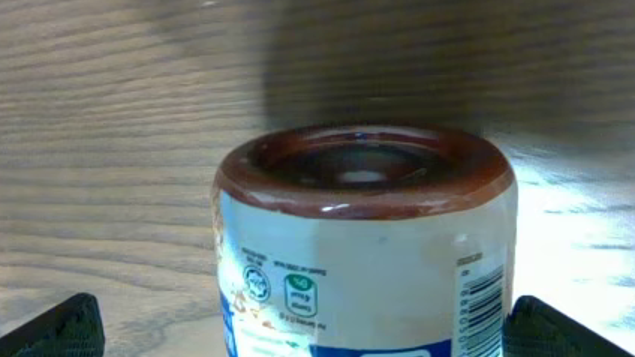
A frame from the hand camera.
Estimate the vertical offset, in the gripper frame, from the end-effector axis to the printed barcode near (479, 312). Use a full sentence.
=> To bring the jaws onto the printed barcode near (479, 312) vertically in the wrist view, the gripper should travel 0.8 centimeters up.
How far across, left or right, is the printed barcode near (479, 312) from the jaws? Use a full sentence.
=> I need to move sideways to line up with the printed barcode near (479, 312), and the move is 3.3 centimeters right.
